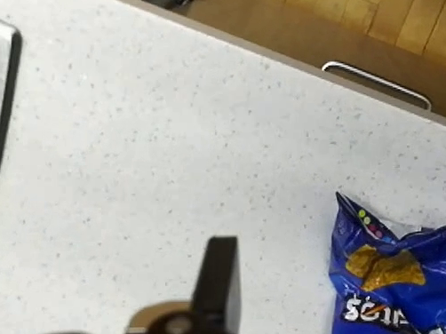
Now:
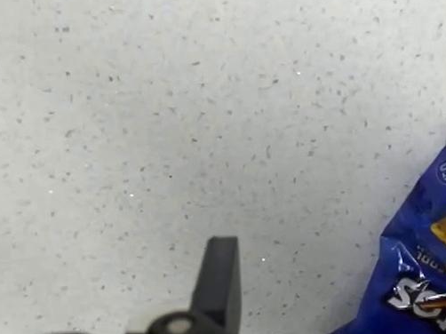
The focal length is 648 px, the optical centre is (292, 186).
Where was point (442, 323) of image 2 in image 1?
[385, 320]
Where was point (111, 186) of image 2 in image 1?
[152, 301]
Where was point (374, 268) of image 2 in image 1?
[335, 297]
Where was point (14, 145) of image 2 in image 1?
[87, 296]
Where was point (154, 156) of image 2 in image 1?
[170, 274]
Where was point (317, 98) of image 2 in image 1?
[252, 205]
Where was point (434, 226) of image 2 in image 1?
[346, 264]
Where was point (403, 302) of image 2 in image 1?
[354, 315]
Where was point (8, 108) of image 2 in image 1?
[75, 277]
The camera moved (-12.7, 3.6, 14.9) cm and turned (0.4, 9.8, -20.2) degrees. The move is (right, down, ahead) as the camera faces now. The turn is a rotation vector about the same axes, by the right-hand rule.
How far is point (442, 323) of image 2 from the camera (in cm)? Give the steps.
Match in image 1: (385, 320)
Lens distortion: small
With the camera's turn undone = (385, 320) rotated by (-0.4, -9.8, 20.2) degrees = (223, 329)
Parallax in x = 223 - 442 = -219 px
Pixels from centre = 223 - 292 = -69 px
Depth = (focal length × move right - pixels from centre × move ahead) / parallax = (648 × (-12.7) - (-69) × 14.9) / (-219) = (-8229.6 - (-1028.1)) / (-219) = -7201.5 / (-219) = 32.9 cm
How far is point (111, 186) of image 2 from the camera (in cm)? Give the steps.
Match in image 1: (152, 301)
Lens distortion: small
With the camera's turn undone = (152, 301) rotated by (-0.4, -9.8, 20.2) degrees = (-2, 234)
Parallax in x = -2 - 111 = -113 px
Pixels from centre = -2 - 292 = -294 px
Depth = (focal length × move right - pixels from centre × move ahead) / parallax = (648 × (-12.7) - (-294) × 14.9) / (-113) = (-8229.6 - (-4380.6)) / (-113) = -3849 / (-113) = 34.1 cm
